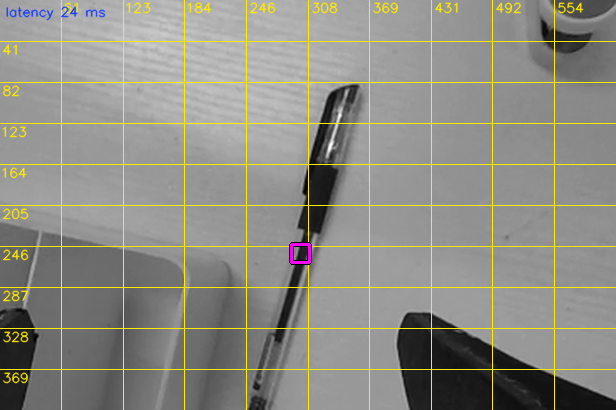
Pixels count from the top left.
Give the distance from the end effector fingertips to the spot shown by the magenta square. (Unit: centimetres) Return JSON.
{"result_cm": 14.2}
